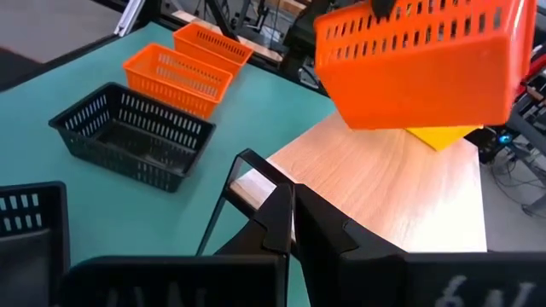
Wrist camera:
Operator: What's farther from the viewpoint: the point at [509, 198] or the point at [229, 52]?
Robot: The point at [509, 198]
Operator: Find the depth of the point at [405, 112]. Use mm.
Robot: 235mm
Operator: Depth to the point at [75, 22], please. Use mm.
Robot: 2177mm
Operator: What's the 3D distance the point at [405, 112] to the point at [75, 22] in mm?
Robot: 2749mm
Operator: Could you work out the distance between the point at [412, 76] and the point at [519, 225] in mm?
Robot: 3020mm
Operator: Please tell me the depth of the point at [412, 76] as seen from the camera. Use mm.
Robot: 201mm
